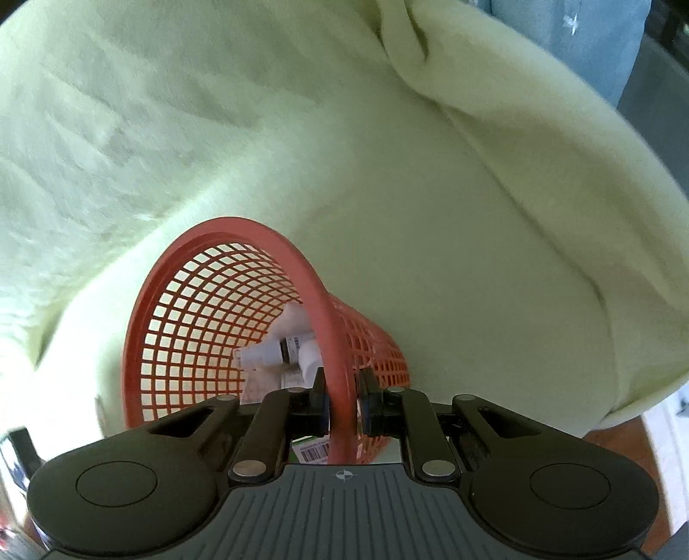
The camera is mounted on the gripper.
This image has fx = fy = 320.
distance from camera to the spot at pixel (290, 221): 36.7 cm
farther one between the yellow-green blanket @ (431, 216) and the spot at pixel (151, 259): the spot at pixel (151, 259)
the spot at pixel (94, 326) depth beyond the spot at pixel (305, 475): 39.7 cm
